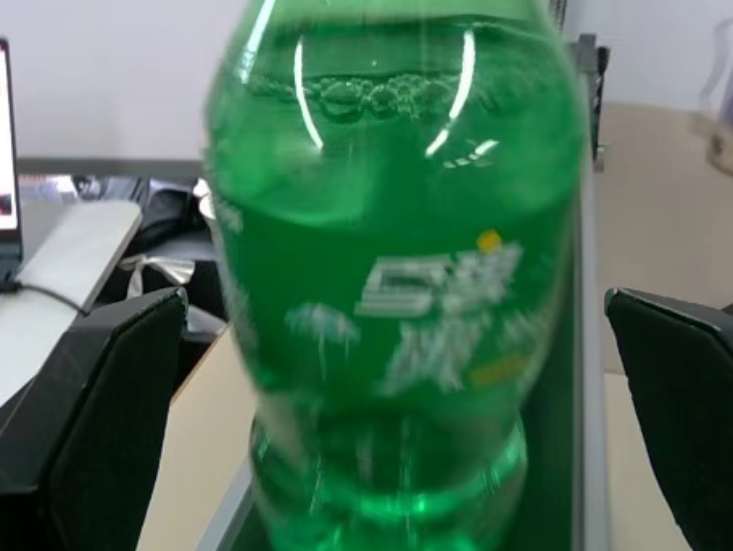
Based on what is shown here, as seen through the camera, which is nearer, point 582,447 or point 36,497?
point 36,497

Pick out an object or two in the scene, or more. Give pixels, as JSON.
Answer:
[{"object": "bottle", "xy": [395, 310]}]

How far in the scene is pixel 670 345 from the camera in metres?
0.09

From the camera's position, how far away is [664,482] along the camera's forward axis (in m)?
0.09

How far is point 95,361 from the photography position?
7.1 cm

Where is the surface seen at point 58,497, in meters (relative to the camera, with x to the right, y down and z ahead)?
(-0.029, 0.021, 0.059)

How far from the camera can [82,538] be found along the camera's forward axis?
0.06 metres

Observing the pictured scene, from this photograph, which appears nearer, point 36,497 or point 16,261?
point 36,497

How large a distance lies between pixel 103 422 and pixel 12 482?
13 mm

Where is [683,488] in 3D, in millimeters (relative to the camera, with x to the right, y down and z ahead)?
(41, 28, 84)

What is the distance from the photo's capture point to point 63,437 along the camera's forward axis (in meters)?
0.06

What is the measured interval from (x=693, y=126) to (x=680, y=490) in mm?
546

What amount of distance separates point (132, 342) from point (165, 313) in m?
0.01

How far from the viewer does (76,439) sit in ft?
0.21

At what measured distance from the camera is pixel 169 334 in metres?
0.09

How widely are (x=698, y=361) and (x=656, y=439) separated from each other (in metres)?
0.02

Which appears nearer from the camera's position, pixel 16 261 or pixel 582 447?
pixel 582 447

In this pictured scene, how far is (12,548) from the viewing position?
0.06 m
